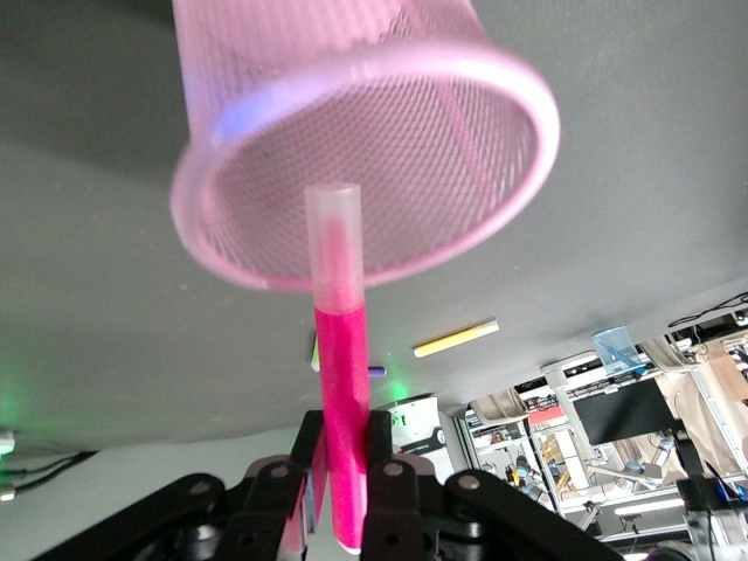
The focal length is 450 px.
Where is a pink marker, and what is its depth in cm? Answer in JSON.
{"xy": [340, 411], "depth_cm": 14.5}
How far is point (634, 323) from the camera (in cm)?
101.6
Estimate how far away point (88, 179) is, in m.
0.20
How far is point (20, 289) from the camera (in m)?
0.27
